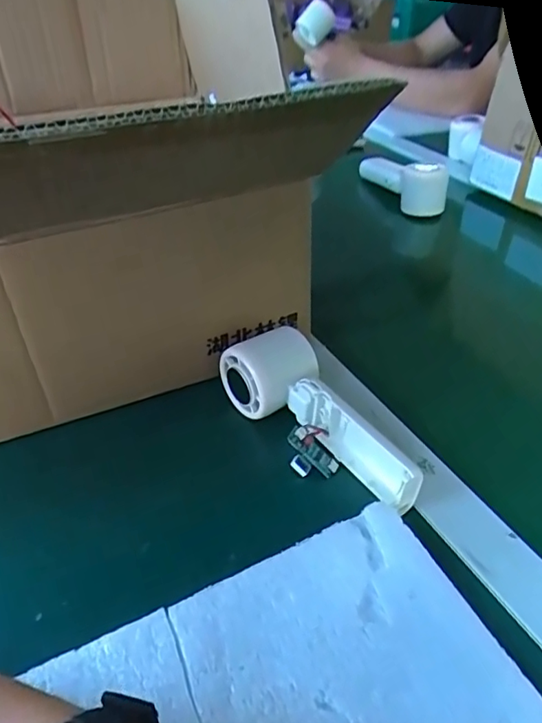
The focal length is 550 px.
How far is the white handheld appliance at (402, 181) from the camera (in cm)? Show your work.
Opposite edges: (359, 173), (448, 183)
Actual span ≈ 12.3 cm
Span in the image = sqrt((448 - 359)^2 + (183 - 173)^2) = 90 px
Depth = focal length * actual span / span in the image = 550 * 12.3 / 90 = 75.2 cm
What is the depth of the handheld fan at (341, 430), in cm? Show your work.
Opposite edges: (248, 338), (401, 515)
Actual span ≈ 16.5 cm
Span in the image = sqrt((401 - 248)^2 + (515 - 338)^2) = 234 px
Depth = focal length * actual span / span in the image = 550 * 16.5 / 234 = 38.8 cm
